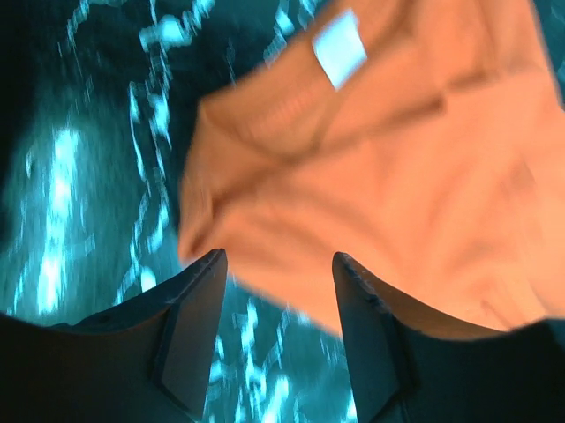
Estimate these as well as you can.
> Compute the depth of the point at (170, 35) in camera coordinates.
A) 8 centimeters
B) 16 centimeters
B
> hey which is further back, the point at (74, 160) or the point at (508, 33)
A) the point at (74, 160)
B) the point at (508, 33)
B
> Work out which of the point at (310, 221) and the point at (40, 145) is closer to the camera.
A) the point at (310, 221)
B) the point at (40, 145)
B
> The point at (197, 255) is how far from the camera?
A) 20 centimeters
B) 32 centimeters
A
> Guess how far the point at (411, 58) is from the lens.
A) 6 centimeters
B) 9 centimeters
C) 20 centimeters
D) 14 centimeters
C
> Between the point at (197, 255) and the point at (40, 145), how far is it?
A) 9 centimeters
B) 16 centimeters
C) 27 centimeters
A
